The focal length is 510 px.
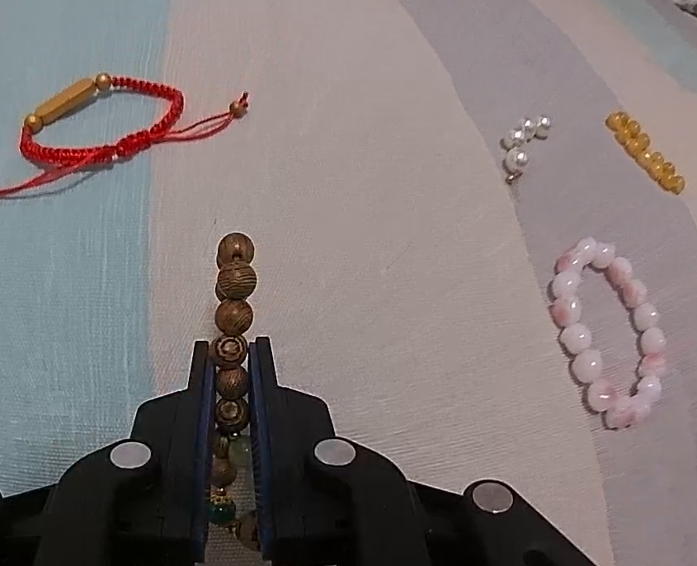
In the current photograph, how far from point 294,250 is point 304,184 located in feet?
0.10

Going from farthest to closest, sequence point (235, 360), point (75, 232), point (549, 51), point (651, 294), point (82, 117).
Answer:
1. point (549, 51)
2. point (651, 294)
3. point (82, 117)
4. point (75, 232)
5. point (235, 360)

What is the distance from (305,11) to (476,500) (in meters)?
0.27

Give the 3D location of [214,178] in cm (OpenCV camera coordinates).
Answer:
(-4.9, -3.8, 17.9)

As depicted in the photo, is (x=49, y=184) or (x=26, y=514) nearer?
(x=26, y=514)

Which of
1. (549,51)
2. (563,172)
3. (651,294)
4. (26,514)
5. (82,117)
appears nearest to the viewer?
(26,514)

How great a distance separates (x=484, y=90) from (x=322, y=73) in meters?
0.09

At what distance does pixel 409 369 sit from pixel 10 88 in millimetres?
207

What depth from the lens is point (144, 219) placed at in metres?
0.16

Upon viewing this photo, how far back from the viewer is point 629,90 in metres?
0.32

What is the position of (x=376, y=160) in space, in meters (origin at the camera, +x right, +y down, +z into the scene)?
(0.013, -0.050, 0.205)

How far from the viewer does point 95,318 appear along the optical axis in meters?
0.14

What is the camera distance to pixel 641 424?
0.581 ft

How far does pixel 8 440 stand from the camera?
0.12 meters

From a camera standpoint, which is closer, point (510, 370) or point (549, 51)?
point (510, 370)

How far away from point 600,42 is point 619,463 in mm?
348

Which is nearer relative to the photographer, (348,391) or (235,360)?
(235,360)

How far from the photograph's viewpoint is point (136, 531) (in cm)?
6.2

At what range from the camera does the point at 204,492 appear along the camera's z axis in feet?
0.24

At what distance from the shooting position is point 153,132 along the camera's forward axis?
0.18 m

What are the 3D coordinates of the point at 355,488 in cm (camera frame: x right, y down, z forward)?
(0.2, 3.1, 7.3)

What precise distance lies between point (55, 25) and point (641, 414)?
335 mm

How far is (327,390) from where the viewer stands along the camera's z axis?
5.96 inches
